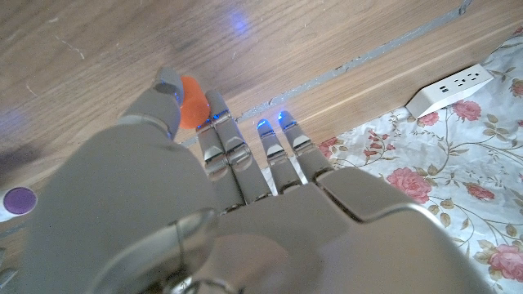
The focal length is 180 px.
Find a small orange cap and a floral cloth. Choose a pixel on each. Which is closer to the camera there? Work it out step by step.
Small orange cap: at (194, 109), depth ~ 13.1 cm
Floral cloth: at (445, 155), depth ~ 41.8 cm
Depths: 13.1 < 41.8
Closer to the camera: small orange cap
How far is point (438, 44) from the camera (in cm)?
30.7
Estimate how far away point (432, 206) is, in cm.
37.1
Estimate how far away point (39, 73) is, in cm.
14.9
